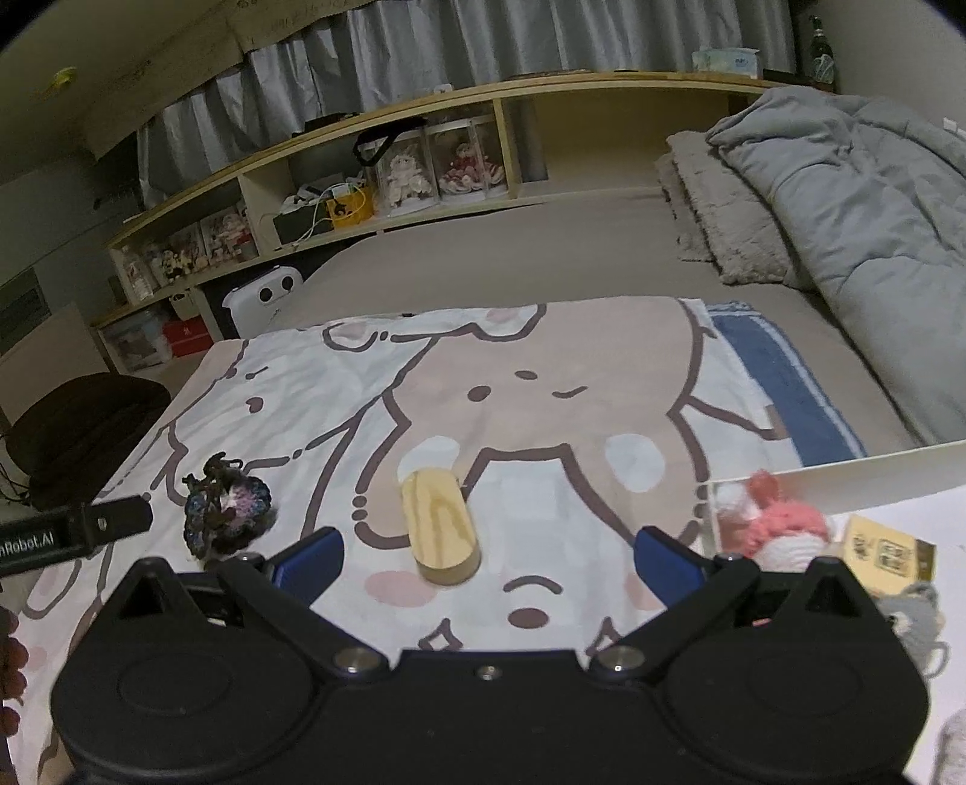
Input: How wide should I open the fingers to get around the rounded wooden block at (440,532)?
Output: 4.4 cm.
Input: Looking at this photo, what's the depth of the white box at (846,476)?
Output: 22.5 cm.
Input: What's the depth to the rounded wooden block at (440,532)?
Output: 29.0 cm.
